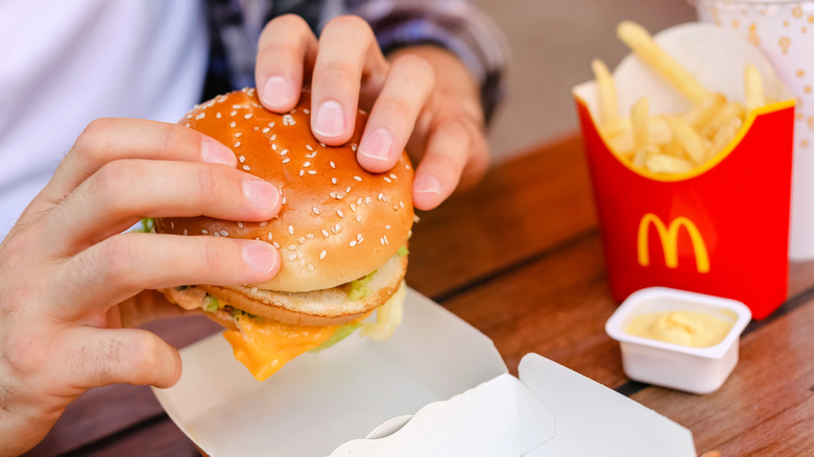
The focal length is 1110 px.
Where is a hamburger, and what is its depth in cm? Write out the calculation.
Pixel: (307, 235)
Opposite edges: (253, 89), (324, 347)
Size in the image = sqrt((324 - 253)^2 + (347 - 89)^2) = 268 px
Real size: about 10.8 cm
Distance from the camera = focal length * real size / size in the image = 1110 * 10.8 / 268 = 44.7 cm
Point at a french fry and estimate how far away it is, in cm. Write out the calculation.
Pixel: (661, 61)
Opposite edges: (619, 24), (703, 100)
Size in the image = sqrt((703 - 619)^2 + (100 - 24)^2) = 113 px
Real size: about 5.4 cm
Distance from the camera = focal length * real size / size in the image = 1110 * 5.4 / 113 = 53.0 cm
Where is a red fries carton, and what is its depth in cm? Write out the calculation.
Pixel: (708, 197)
Opposite edges: (687, 24), (708, 293)
Size in the image = sqrt((708 - 687)^2 + (293 - 24)^2) = 270 px
Real size: about 12.3 cm
Distance from the camera = focal length * real size / size in the image = 1110 * 12.3 / 270 = 50.6 cm
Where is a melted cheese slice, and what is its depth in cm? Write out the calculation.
Pixel: (272, 343)
Opposite edges: (233, 349), (339, 326)
Size in the image = sqrt((339 - 233)^2 + (349 - 326)^2) = 108 px
Real size: about 4.5 cm
Distance from the camera = focal length * real size / size in the image = 1110 * 4.5 / 108 = 46.2 cm
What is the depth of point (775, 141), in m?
0.483
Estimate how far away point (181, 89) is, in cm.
67.0
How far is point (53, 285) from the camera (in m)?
0.403
